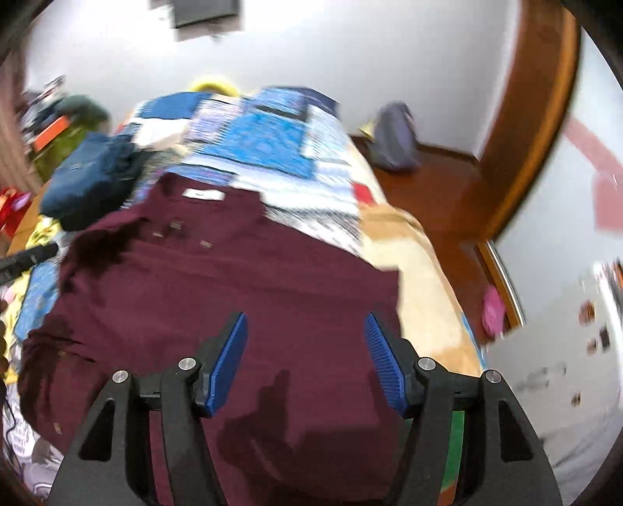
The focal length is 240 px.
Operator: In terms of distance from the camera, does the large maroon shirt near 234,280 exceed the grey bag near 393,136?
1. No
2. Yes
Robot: 1
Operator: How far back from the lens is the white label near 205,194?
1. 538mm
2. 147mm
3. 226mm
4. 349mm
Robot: 4
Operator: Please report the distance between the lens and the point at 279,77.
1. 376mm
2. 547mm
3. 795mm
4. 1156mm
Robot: 4
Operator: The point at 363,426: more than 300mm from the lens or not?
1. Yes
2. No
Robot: 2
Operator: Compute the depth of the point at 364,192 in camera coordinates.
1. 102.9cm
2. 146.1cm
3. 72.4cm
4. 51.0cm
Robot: 4
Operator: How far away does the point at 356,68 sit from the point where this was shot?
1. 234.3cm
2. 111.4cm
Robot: 2
